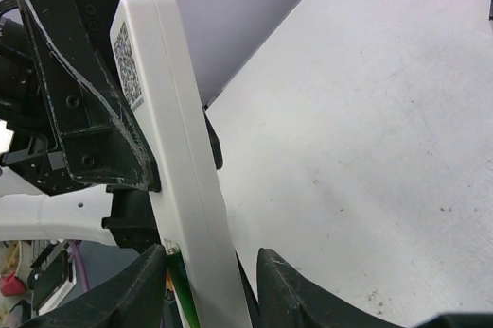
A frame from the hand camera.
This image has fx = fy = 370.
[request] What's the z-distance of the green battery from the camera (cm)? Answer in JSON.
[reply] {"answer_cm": 14.8}
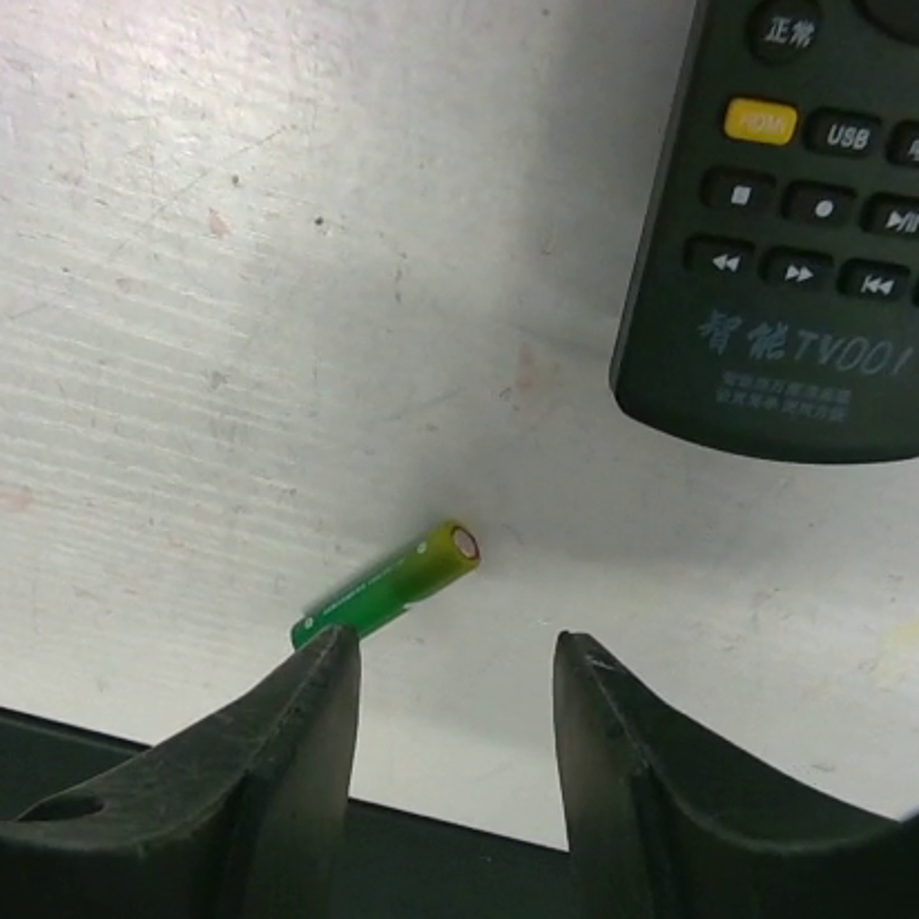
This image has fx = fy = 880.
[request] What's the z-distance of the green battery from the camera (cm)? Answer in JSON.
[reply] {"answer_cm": 16.4}
